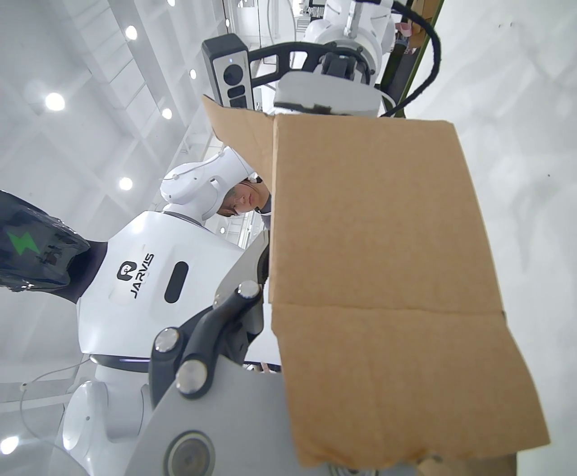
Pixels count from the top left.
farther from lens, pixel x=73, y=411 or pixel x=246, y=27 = Pixel x=246, y=27
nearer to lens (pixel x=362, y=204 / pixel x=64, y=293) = Pixel x=362, y=204
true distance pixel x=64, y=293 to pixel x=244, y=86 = 20.2 inches
